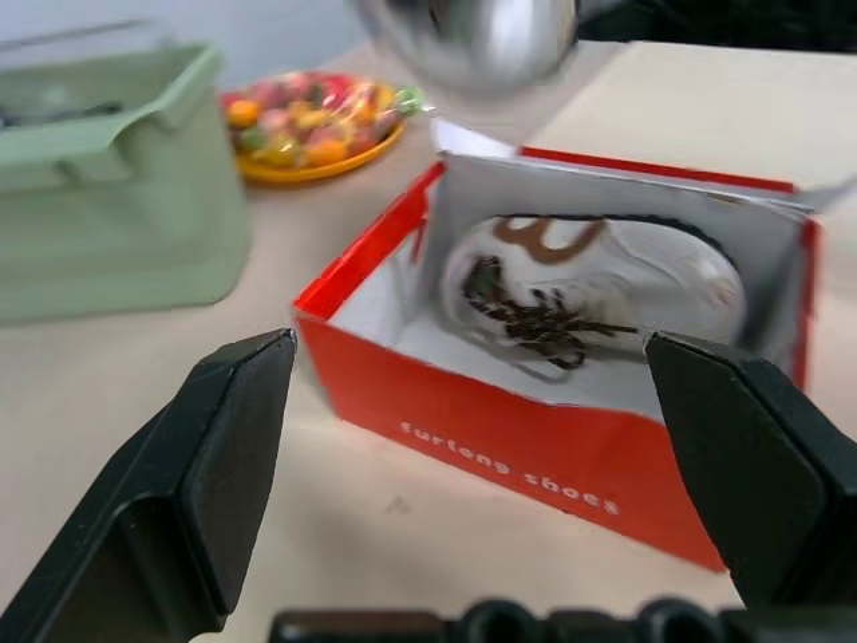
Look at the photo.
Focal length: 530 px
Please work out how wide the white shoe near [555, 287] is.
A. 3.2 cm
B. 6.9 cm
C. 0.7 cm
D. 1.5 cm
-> B. 6.9 cm
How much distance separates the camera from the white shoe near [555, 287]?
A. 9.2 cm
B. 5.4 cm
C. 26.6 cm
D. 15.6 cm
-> C. 26.6 cm
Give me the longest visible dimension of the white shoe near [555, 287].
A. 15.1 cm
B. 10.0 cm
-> A. 15.1 cm
